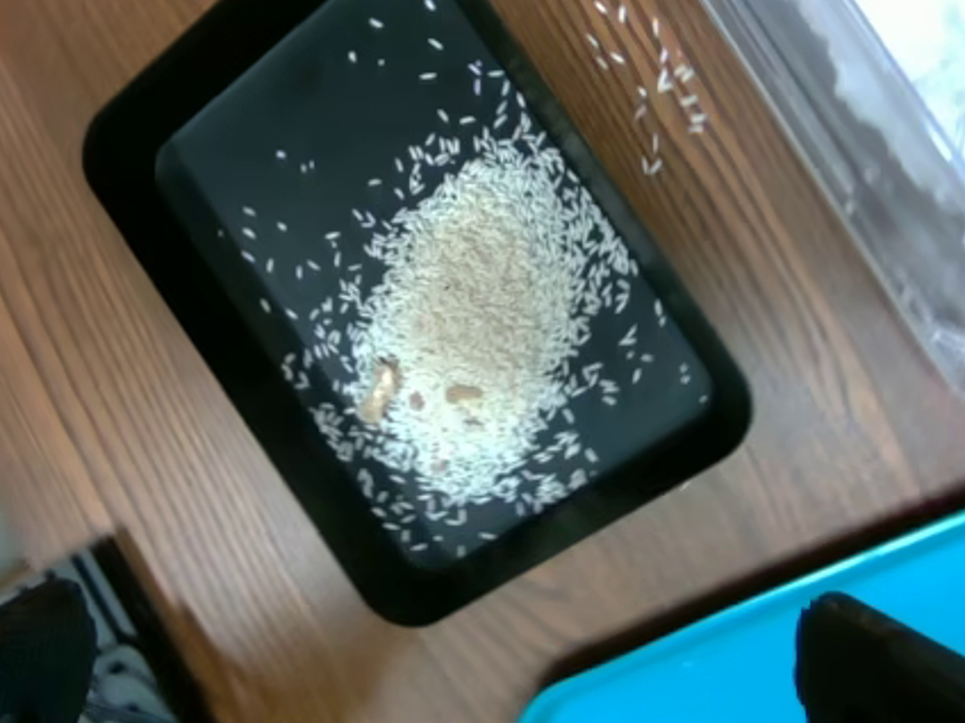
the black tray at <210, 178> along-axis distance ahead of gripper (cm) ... 29
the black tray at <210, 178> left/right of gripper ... left
